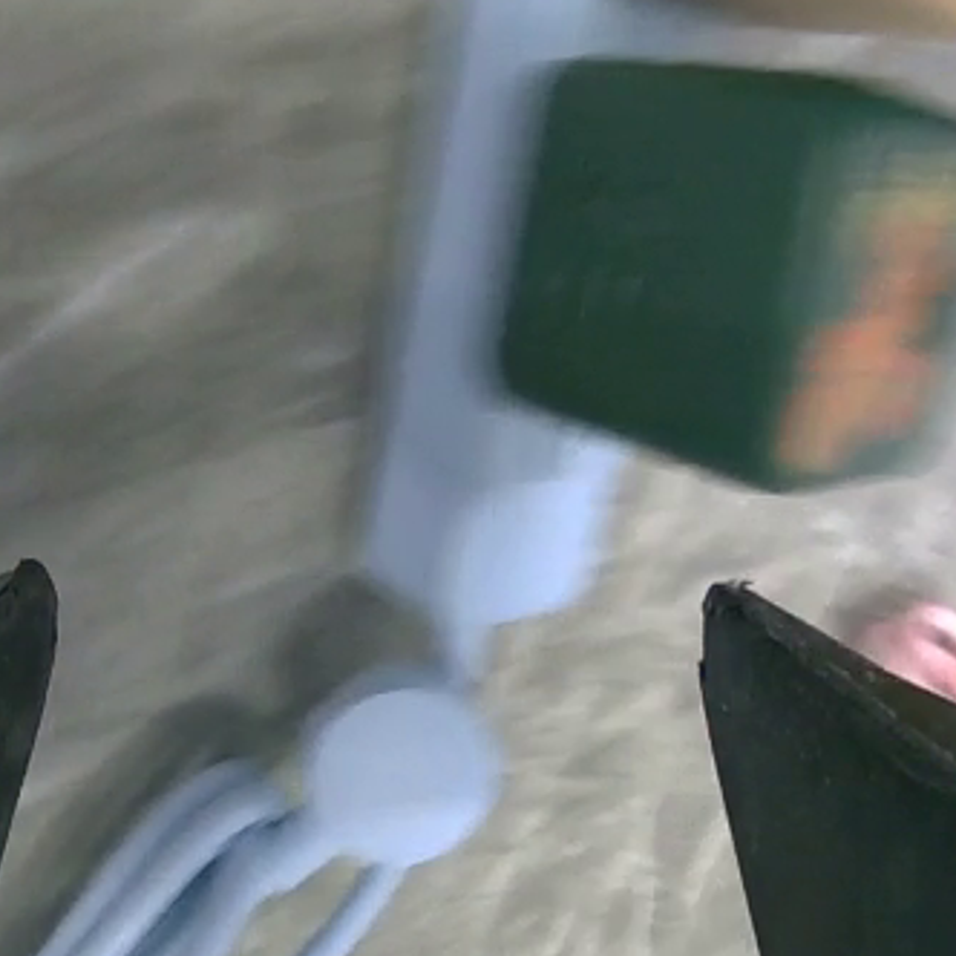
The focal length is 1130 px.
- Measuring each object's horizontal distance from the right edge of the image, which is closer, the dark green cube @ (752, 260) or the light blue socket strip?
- the dark green cube
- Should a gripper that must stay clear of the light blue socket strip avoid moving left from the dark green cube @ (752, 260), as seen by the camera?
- yes
